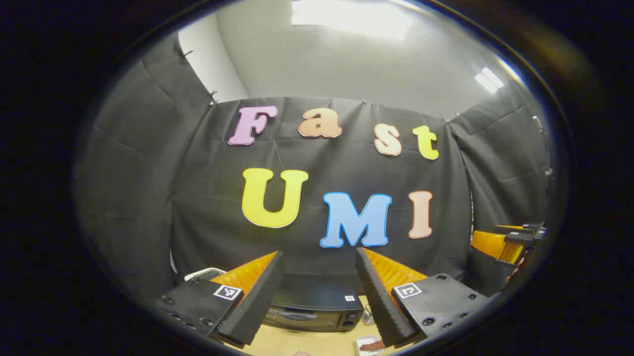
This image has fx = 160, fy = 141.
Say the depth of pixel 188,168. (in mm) 759 mm
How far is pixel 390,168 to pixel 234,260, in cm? 102.2 cm
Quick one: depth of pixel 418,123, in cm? 88.2 cm
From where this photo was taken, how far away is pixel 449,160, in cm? 75.9 cm
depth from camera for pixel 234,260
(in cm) 65.5 cm
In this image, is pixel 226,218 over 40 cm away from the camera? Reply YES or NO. YES
